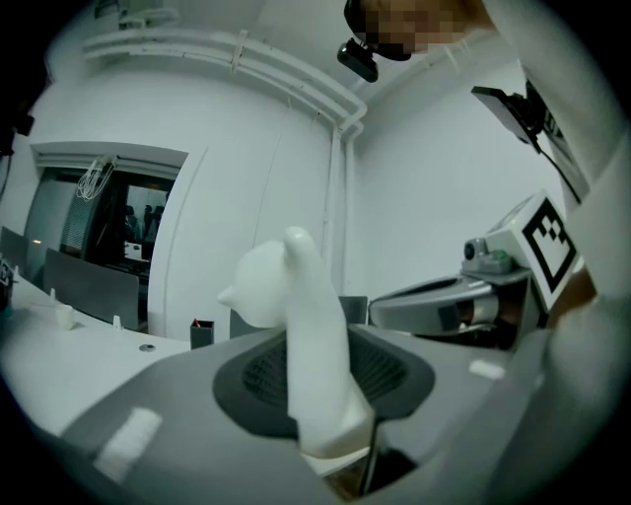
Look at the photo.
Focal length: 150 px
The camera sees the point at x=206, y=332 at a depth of 42.7 cm.
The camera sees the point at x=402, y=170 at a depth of 109.5 cm.
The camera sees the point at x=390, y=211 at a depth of 113.2 cm.
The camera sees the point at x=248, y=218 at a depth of 86.1 cm.
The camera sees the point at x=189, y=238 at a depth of 66.0 cm.
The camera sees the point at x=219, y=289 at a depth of 72.8 cm.
